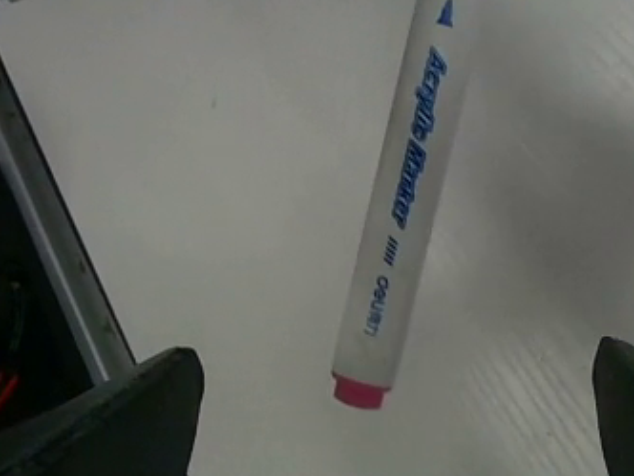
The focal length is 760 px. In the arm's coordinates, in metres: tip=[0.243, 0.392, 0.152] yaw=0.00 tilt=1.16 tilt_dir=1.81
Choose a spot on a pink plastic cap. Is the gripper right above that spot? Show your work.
Pink plastic cap: at (365, 396)
Where the gripper would land: (395, 361)
Gap right in the image ≈ -0.003 m
Gap up in the image ≈ -0.007 m
Image right, in the arm's axes = (cos(yaw), sin(yaw)) = (cos(0.00), sin(0.00)) = (1.000, 0.000)
Image up, in the arm's axes = (-sin(yaw), cos(yaw)) = (0.000, 1.000)
Move = gap right * image right + gap up * image up = -0.003 * (1.000, 0.000) + (-0.007) * (0.000, 1.000) = (-0.003, -0.007) m
Target = tip + move = (0.243, 0.392) + (-0.003, -0.007) = (0.240, 0.385) m
Length of the move = sqrt((-0.003)^2 + (-0.007)^2) = 0.008 m
Lined up (within 0.02 m)? 0.008 < 0.02, so yes
